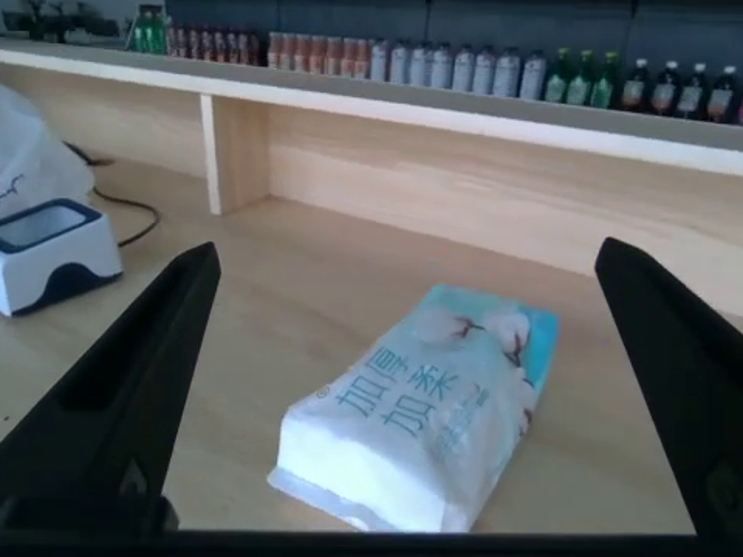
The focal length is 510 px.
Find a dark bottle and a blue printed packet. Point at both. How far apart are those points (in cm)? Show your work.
Dark bottle: at (666, 87), depth ≈ 167.7 cm
Blue printed packet: at (401, 438), depth ≈ 27.6 cm
Difference across the image ≈ 119.2 cm
Depth difference = 167.7 - 27.6 = 140.1 cm
Straight-line distance = √(difference across the image² + depth difference²) = √(119.2² + 140.1²) = 183.9 cm
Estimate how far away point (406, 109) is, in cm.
46.1
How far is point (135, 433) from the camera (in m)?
0.08
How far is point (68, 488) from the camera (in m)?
0.06
